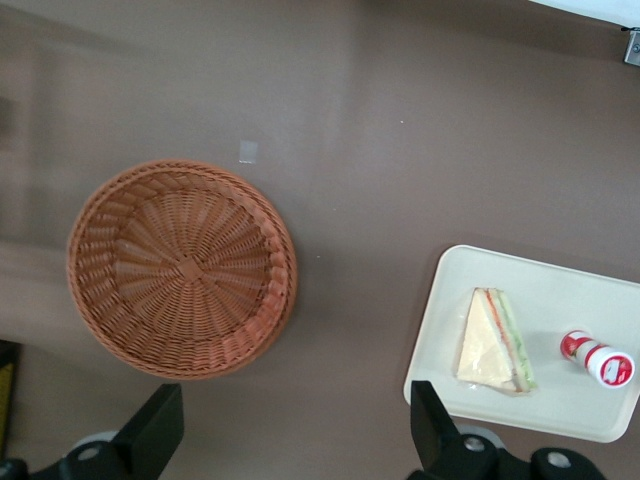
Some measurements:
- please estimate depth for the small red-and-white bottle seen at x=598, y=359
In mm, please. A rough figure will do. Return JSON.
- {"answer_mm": 526}
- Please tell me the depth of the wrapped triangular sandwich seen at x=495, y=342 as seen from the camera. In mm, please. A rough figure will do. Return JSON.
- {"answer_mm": 536}
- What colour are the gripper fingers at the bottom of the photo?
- The gripper fingers are black.
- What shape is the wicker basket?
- The basket is round.
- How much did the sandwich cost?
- Can't tell from the photo.
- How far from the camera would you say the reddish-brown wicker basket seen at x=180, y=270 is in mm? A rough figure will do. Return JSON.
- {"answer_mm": 545}
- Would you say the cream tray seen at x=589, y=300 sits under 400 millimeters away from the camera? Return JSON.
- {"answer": false}
